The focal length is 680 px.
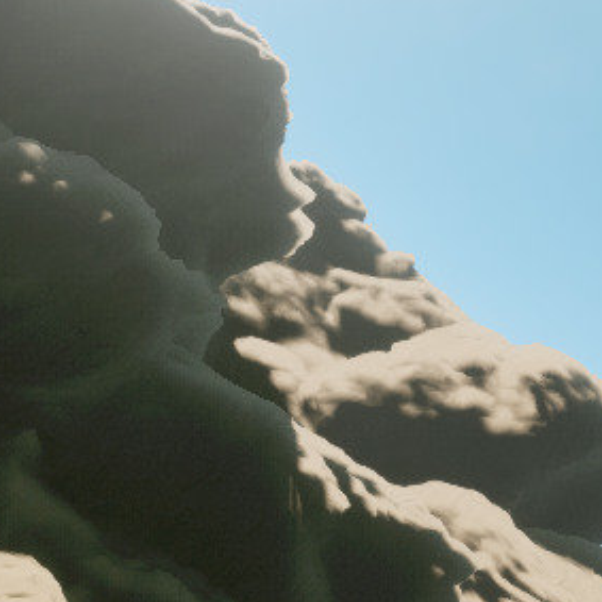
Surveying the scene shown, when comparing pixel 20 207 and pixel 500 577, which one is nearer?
pixel 20 207

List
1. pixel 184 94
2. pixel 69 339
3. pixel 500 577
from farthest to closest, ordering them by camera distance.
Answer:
pixel 500 577 → pixel 184 94 → pixel 69 339

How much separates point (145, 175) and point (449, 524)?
47.8 meters

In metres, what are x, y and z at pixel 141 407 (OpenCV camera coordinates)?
(-8.35, 5.26, 35.60)

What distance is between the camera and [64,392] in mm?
36259

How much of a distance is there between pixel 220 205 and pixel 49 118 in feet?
61.2

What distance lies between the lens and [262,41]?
61542mm

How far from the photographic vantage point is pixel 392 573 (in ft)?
149

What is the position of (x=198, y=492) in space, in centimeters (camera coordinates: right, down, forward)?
(-555, 984, 3729)

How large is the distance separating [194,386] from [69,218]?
11854mm

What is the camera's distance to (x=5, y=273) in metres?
31.2

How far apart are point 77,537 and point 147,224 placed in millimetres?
15204

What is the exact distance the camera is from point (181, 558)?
119 feet

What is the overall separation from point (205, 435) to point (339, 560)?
44.2 ft

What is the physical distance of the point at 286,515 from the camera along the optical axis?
37877 mm

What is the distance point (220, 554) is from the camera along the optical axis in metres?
36.8

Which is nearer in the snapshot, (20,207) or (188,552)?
(20,207)

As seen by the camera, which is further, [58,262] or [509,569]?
[509,569]

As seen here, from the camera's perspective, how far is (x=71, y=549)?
2893 cm

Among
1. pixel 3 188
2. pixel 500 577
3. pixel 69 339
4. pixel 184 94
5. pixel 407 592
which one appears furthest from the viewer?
pixel 500 577

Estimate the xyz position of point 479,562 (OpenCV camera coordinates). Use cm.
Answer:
(1154, 1678, 4826)

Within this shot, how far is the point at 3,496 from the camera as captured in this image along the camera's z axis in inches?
1047

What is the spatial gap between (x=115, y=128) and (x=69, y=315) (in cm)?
1955
